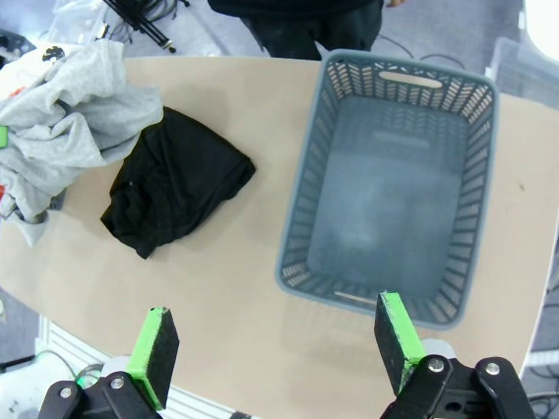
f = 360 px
### Between point (x=385, y=33) and point (x=477, y=149), how far is it?
A. 122.5 centimetres
B. 267.5 centimetres
A

### please estimate depth for point (x=385, y=33)
A. 25.9 centimetres
B. 45.4 centimetres
C. 139.6 centimetres
D. 79.6 centimetres
C

### In terms of distance to the camera, which is greater: point (x=557, y=254) or point (x=341, y=208)?
A. point (x=341, y=208)
B. point (x=557, y=254)
B

### Any idea how far point (x=539, y=189) is from point (x=341, y=208)?
A. 8.9 centimetres
B. 20.5 centimetres
C. 31.1 centimetres
D. 13.5 centimetres
C

### quick q: point (x=512, y=99) under 90 centimetres from the cam?
A. No
B. Yes
B

### ok so point (x=25, y=26) and point (x=477, y=149), which one is further away from the camera in this shot
A. point (x=477, y=149)
B. point (x=25, y=26)
B

### Give the depth of point (x=539, y=189) relative to the camera.
A. 43.7 centimetres
B. 17.3 centimetres
C. 27.5 centimetres
A

